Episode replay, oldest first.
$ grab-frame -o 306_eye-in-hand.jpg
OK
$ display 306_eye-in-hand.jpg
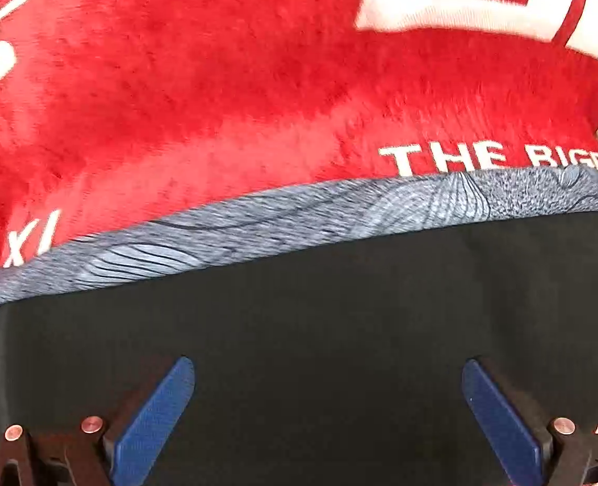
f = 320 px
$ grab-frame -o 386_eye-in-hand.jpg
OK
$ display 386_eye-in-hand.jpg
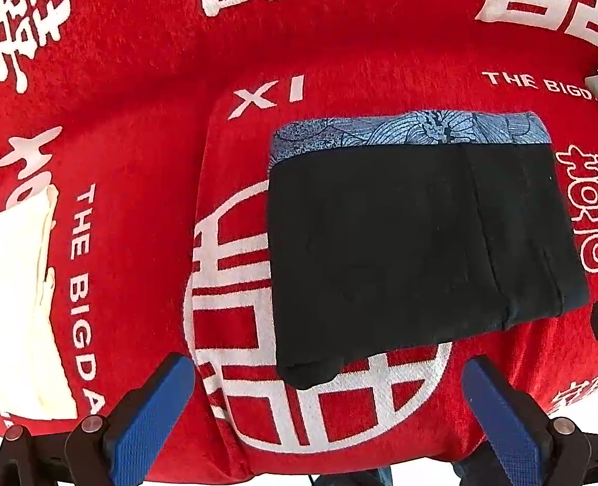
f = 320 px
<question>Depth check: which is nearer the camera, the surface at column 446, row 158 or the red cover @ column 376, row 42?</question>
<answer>The surface at column 446, row 158 is nearer.</answer>
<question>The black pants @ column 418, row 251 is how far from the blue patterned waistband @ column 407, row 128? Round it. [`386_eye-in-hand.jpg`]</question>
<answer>I get 11 cm.</answer>
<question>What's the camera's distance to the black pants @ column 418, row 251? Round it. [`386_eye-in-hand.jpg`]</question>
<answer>Looks like 23 cm.</answer>
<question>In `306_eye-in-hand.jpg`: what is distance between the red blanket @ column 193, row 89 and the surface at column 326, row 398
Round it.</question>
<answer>About 17 cm, straight-line.</answer>
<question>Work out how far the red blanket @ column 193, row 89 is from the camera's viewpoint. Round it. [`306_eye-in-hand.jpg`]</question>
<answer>It's 15 cm away.</answer>
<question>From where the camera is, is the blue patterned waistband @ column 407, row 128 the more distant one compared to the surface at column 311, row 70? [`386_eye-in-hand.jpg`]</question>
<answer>no</answer>
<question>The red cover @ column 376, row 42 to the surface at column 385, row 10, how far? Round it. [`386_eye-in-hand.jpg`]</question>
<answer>Best guess: 5 cm.</answer>
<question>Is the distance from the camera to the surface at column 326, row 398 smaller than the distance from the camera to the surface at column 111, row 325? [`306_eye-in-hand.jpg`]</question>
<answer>yes</answer>
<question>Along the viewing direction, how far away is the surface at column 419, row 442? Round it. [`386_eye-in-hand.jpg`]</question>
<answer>It's 27 cm away.</answer>
